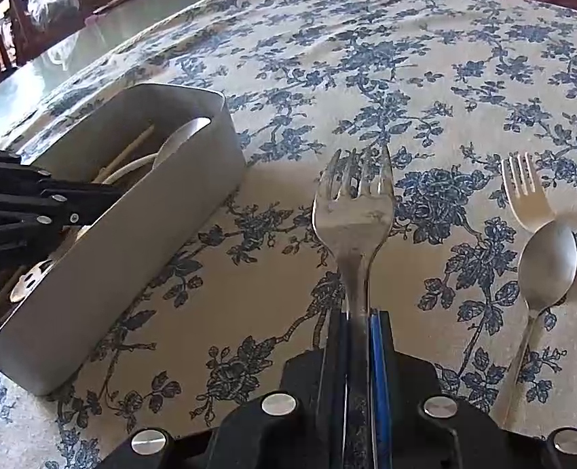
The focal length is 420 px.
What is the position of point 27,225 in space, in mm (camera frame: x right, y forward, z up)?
(-110, 151, 3)

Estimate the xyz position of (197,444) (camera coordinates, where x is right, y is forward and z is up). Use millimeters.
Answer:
(-20, 78, -43)

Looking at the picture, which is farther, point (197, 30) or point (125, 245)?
point (197, 30)

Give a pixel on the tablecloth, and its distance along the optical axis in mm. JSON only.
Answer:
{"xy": [495, 68], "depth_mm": 319}

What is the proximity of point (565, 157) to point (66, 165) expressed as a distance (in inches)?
13.83

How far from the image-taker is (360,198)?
0.138m

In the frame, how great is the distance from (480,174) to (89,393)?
254 millimetres

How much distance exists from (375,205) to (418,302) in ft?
0.237

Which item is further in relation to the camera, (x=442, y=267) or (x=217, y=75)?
(x=217, y=75)

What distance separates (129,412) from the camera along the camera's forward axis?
177 mm

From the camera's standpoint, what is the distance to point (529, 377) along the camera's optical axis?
5.75 inches

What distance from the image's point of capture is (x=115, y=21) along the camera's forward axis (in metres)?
0.769

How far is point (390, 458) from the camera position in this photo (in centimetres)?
6.8

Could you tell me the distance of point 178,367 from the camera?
0.189m

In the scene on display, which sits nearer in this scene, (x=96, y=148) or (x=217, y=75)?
(x=96, y=148)

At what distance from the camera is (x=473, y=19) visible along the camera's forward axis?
0.410 meters

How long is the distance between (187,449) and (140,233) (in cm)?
15.3

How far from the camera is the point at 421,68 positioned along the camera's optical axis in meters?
0.337

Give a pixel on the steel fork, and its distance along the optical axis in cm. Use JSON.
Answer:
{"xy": [353, 210], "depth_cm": 13.5}
